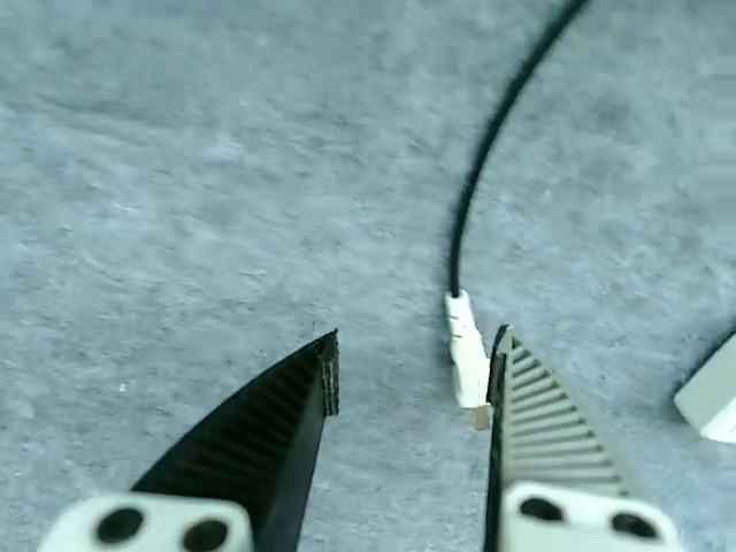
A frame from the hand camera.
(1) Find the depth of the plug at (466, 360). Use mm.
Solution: The depth is 179 mm.
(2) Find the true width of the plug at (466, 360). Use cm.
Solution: Around 1.1 cm across.
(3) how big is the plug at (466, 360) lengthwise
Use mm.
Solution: About 42 mm, I think.
